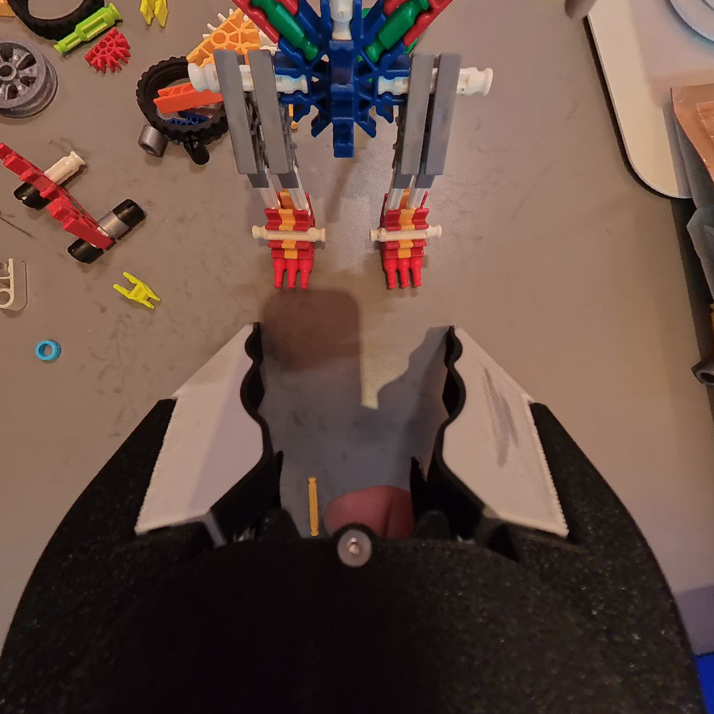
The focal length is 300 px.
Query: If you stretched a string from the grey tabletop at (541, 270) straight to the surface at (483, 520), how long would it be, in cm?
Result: around 13.9 centimetres
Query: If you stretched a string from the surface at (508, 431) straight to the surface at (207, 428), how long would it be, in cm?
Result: around 8.0 centimetres
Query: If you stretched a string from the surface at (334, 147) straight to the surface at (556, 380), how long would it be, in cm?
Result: around 14.4 centimetres
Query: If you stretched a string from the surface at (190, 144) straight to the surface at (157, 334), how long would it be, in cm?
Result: around 9.4 centimetres
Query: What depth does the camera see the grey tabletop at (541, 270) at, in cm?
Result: around 15.5 centimetres
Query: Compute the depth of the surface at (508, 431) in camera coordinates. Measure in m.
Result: around 0.079 metres
